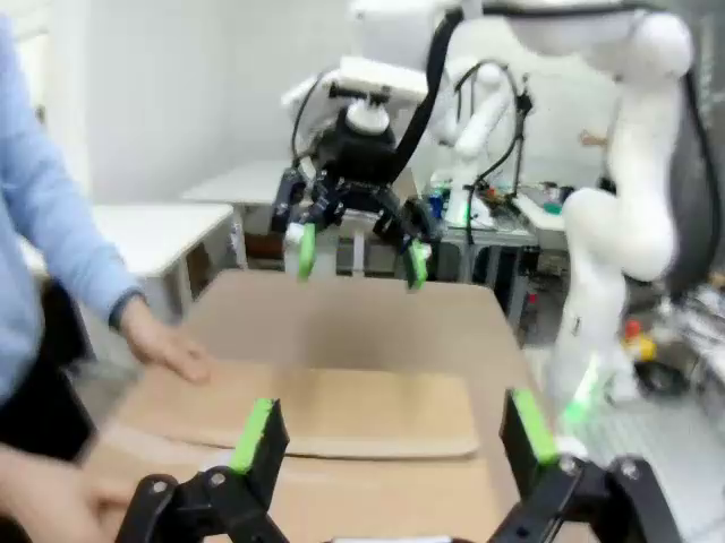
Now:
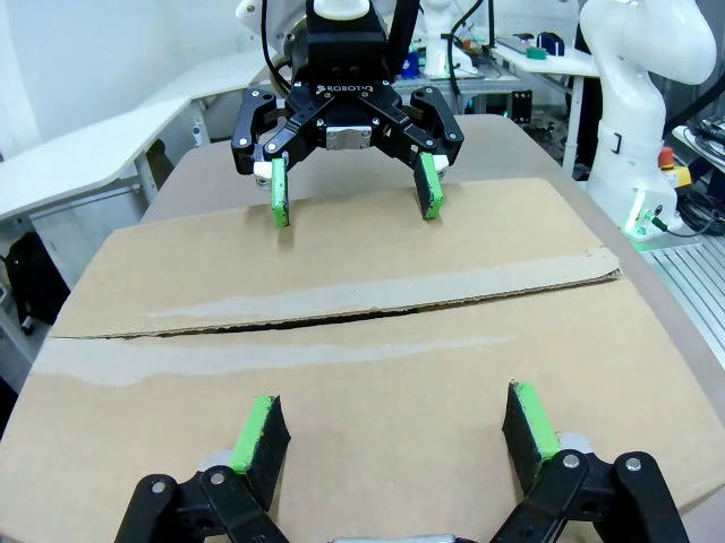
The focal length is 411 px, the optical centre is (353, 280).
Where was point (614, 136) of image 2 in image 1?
[574, 317]
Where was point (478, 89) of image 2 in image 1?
[491, 241]
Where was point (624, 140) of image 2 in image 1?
[582, 322]
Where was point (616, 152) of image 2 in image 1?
[574, 332]
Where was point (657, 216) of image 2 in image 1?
[605, 389]
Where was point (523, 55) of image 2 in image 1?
[541, 209]
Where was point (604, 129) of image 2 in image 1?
[567, 309]
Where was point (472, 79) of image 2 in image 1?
[487, 231]
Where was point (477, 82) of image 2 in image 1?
[491, 234]
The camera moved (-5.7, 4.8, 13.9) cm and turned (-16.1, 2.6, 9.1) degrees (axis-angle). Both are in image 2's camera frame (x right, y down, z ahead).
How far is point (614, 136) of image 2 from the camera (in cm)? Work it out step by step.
Same point in image 1: (574, 317)
Lens distortion: too large to triangulate
Estimated depth ≈ 54.4 cm
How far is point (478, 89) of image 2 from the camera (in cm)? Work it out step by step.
Same point in image 1: (491, 241)
Lens distortion: too large to triangulate
Estimated depth ≈ 163.6 cm
